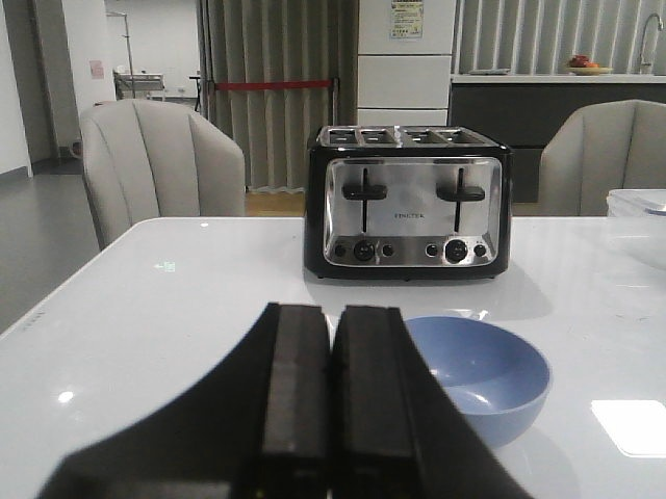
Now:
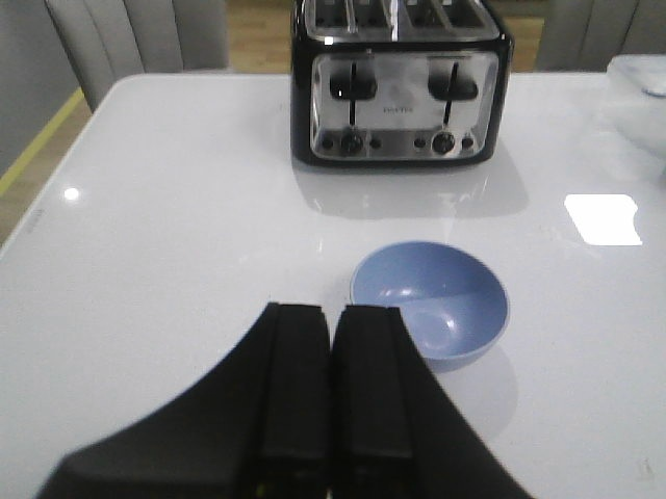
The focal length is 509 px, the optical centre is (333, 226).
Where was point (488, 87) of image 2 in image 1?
[494, 190]
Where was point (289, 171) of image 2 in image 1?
[301, 284]
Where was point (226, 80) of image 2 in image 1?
[240, 220]
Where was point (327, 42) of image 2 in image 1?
[340, 148]
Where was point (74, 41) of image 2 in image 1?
[102, 209]
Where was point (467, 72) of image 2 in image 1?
[473, 177]
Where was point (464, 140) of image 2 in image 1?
[477, 248]
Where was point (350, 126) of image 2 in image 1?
[362, 233]
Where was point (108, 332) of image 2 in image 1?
[88, 416]
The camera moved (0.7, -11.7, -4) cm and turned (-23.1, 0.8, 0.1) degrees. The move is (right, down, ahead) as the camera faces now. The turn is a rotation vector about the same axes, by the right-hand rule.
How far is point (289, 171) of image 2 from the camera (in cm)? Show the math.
Same point in image 1: (301, 284)
Lens distortion: small
Corrected for the turn = (301, 284) rotated by (23.1, -0.8, -0.1) degrees = (292, 74)
Shift in y = 74 - 171 = -97 px
Pixels from centre = 74 - 226 = -152 px
Depth = (focal length * move down - pixels from centre * move ahead) / shift = (509 * (-11.7) - (-152) * (-4)) / (-97) = (-5955.3 - 608) / (-97) = -6563.3 / (-97) = 67.7 cm
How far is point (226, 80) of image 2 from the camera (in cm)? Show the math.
Same point in image 1: (240, 220)
Lens distortion: small
Corrected for the turn = (240, 220) rotated by (23.1, -0.8, -0.1) degrees = (223, 2)
Shift in y = 2 - 80 = -78 px
Pixels from centre = 2 - 226 = -224 px
Depth = (focal length * move down - pixels from centre * move ahead) / shift = (509 * (-11.7) - (-224) * (-4)) / (-78) = (-5955.3 - 896) / (-78) = -6851.3 / (-78) = 87.8 cm
